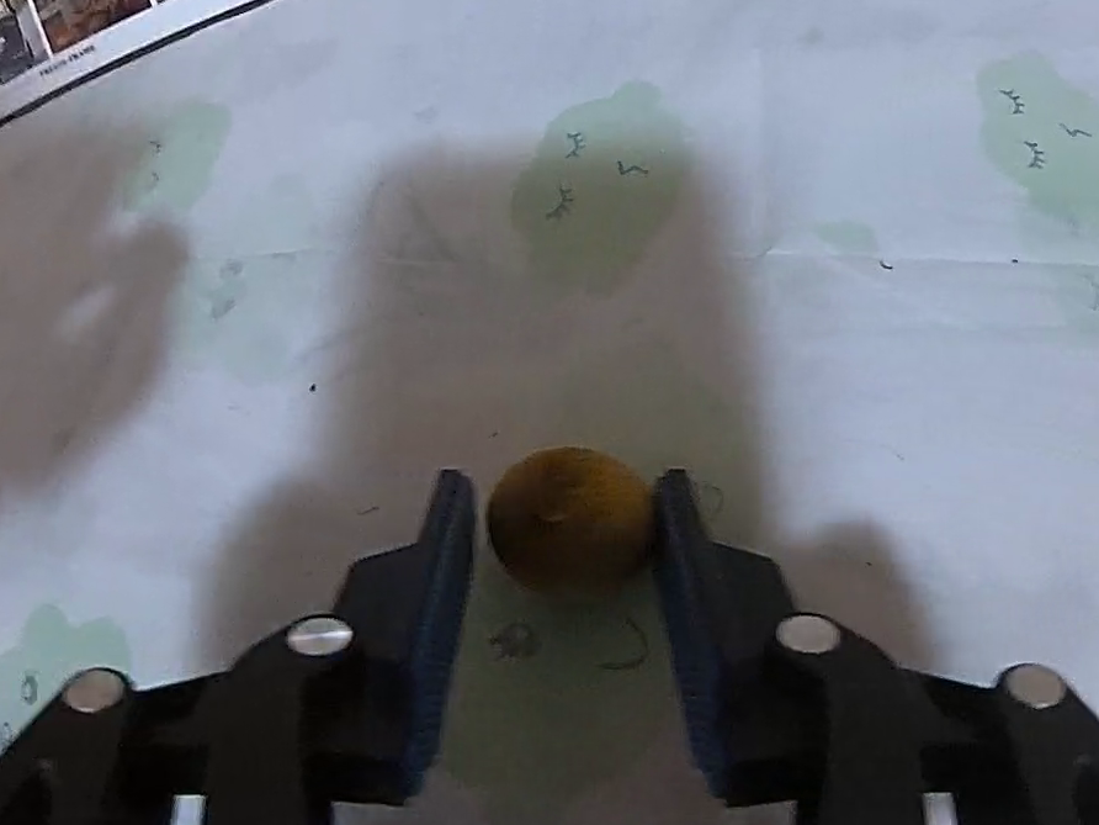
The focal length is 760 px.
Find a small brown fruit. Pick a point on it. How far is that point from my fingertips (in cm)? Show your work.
Where the fingertips would meet: at (562, 513), depth ≈ 12.9 cm
Small brown fruit: at (567, 512), depth ≈ 10.9 cm
Forward = object depth − fingertip depth = 10.9 − 12.9 = -2.0 cm
Right of the fingertips ≈ 0.1 cm
Down from the fingertips ≈ -0.6 cm
Distance = √(forward² + right² + down²) = √((-2.0)² + 0.1² + (-0.6)²) = 2.1 cm
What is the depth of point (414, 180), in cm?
19.8
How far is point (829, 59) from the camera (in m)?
0.198
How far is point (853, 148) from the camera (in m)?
0.174
